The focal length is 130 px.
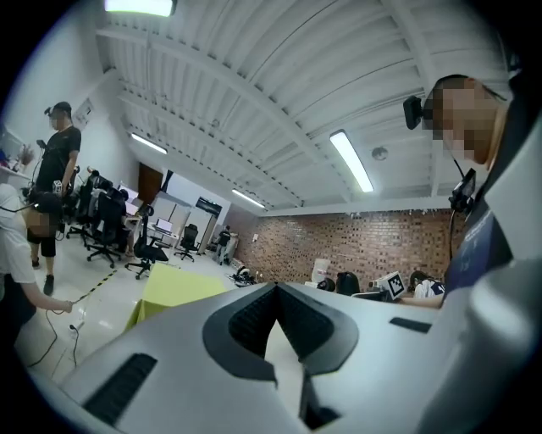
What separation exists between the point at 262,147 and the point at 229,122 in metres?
0.76

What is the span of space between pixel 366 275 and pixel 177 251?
17.711ft

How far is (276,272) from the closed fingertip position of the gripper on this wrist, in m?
3.63

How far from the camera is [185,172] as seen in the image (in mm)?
3754

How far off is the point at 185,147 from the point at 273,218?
3569mm

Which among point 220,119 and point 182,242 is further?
point 182,242

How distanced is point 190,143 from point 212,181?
1.68 metres

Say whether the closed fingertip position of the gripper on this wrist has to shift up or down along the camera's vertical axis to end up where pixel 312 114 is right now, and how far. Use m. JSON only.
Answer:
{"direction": "up", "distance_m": 1.412}

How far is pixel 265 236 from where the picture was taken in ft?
14.80

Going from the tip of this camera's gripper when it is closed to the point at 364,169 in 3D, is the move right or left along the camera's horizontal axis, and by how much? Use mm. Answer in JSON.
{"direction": "right", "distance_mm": 1200}

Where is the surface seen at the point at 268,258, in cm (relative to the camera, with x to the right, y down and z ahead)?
(-13.8, 131.3, 392.8)

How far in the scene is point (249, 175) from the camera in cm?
342.3

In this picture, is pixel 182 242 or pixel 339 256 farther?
pixel 182 242

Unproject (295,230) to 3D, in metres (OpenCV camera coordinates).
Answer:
(0.661, 0.381, 3.544)

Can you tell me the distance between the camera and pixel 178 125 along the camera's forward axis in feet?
6.20

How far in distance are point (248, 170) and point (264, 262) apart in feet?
9.12

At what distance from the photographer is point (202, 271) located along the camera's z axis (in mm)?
3149

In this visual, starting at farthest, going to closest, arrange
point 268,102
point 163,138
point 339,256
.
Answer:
point 163,138 → point 339,256 → point 268,102

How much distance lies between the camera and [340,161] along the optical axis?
6.471 ft

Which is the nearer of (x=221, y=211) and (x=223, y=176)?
(x=223, y=176)

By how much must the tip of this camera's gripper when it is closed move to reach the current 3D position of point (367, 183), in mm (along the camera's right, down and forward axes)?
(1385, -554, 1495)

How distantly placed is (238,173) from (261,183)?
72.2 centimetres

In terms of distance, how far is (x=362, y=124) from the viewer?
122.4cm

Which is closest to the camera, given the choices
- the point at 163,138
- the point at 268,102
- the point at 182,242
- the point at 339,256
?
the point at 268,102

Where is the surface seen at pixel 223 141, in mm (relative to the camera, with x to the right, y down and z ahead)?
(-1033, -1603, 2360)

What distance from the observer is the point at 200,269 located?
10.470 feet

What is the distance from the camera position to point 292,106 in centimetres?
135.5
